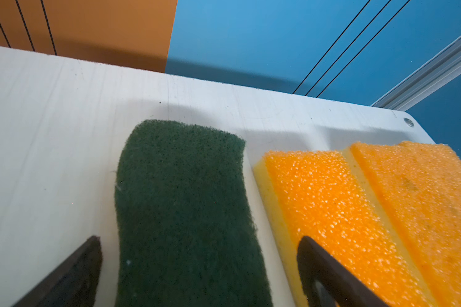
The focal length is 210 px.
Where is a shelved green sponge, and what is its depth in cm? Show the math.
Position in the image: (180, 205)
Endpoints: (117, 219), (252, 219)
Size in the image = 252 - 117 = 135 px
Real size ≈ 6.3 cm
Depth = focal length * real size / size in the image = 210 * 6.3 / 135 = 9.8 cm
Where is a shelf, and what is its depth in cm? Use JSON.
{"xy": [6, 141], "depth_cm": 11.6}
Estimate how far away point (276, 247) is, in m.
0.126
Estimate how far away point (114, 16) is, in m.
0.346
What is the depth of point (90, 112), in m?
0.142
